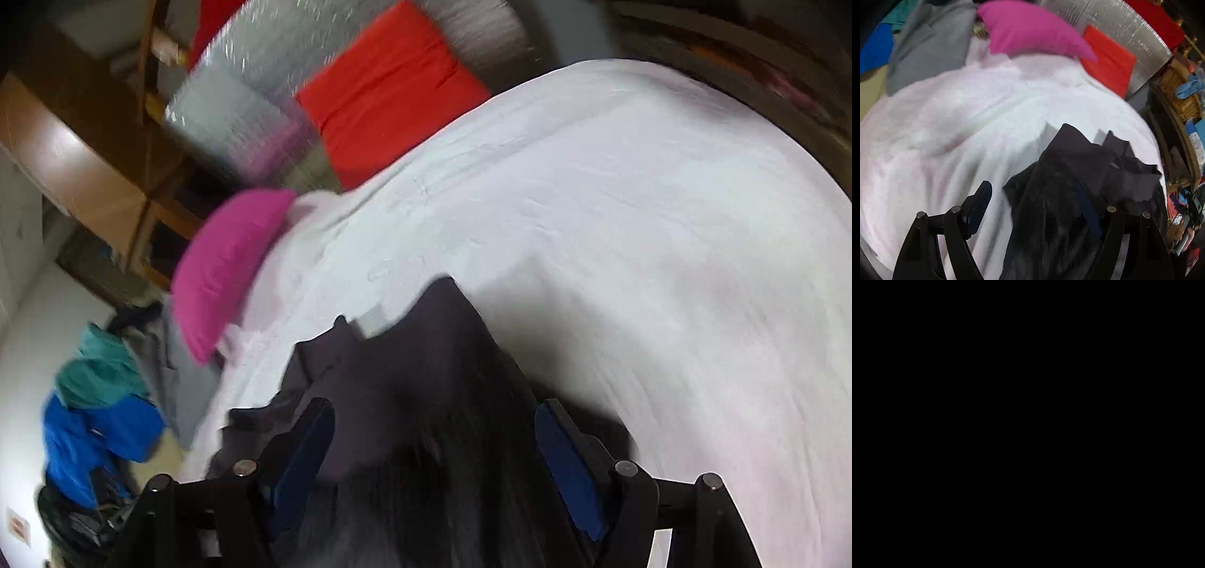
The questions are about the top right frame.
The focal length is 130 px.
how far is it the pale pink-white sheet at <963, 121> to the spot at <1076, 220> 244 millimetres.
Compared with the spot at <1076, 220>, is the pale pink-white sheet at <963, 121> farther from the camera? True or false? True.
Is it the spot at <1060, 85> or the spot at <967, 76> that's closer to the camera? The spot at <967, 76>.
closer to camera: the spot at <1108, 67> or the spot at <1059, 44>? The spot at <1059, 44>.
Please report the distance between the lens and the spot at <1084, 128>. 320 millimetres.
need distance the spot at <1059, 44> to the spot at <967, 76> 279 millimetres.
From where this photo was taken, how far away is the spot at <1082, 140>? 239 millimetres.
